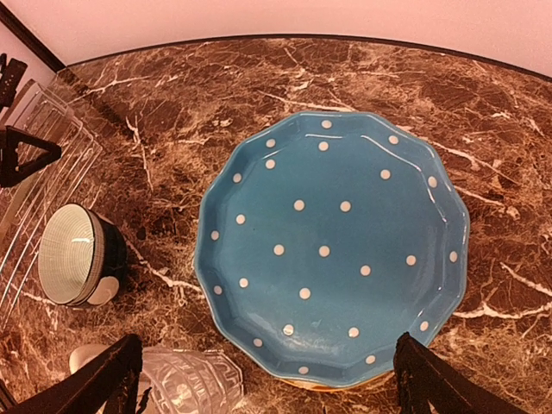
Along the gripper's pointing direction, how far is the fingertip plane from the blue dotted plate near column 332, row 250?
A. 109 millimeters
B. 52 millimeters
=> A.
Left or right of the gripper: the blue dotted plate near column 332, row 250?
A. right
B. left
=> A.
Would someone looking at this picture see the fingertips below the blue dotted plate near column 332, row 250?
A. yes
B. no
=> A.
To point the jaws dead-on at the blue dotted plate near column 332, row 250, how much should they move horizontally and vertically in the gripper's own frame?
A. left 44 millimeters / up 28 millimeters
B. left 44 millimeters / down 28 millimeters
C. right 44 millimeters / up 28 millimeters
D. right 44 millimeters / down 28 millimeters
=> D.
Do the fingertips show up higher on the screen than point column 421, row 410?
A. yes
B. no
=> A.
